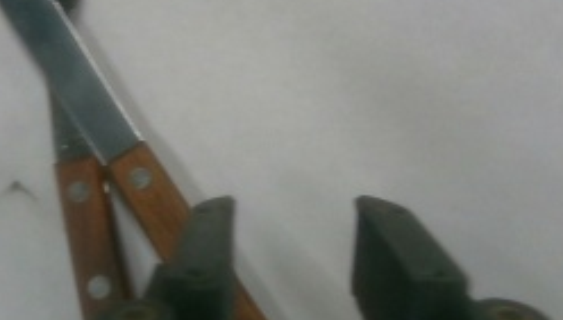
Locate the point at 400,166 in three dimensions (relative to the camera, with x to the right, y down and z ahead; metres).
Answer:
(0.035, 0.002, 0.149)

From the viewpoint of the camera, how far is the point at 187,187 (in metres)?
0.145

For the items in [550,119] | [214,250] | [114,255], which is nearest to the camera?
[214,250]

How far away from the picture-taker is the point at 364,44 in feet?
0.520

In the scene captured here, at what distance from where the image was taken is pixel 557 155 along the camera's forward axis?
0.152 metres

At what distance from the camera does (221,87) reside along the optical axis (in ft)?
0.502

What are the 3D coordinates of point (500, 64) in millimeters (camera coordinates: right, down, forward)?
(67, -29, 159)

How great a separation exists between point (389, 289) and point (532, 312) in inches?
0.85

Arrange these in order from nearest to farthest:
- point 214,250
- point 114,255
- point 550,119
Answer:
point 214,250
point 114,255
point 550,119

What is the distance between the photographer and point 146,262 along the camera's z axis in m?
0.139

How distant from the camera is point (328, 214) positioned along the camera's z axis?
145 mm

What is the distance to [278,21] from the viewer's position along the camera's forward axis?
0.522 ft

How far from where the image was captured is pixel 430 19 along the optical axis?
0.530ft

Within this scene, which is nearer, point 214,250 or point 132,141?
point 214,250

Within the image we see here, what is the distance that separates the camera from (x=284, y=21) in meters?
0.159

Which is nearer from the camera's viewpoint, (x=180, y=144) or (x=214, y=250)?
(x=214, y=250)

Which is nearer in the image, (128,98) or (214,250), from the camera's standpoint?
(214,250)

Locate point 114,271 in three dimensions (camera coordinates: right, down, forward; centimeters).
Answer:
(-4.6, 3.0, 13.0)

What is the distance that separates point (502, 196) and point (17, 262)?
144mm

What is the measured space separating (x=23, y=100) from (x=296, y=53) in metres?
0.085

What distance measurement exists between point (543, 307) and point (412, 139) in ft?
0.198

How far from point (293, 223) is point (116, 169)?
0.053 m

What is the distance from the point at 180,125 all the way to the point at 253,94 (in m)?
0.024
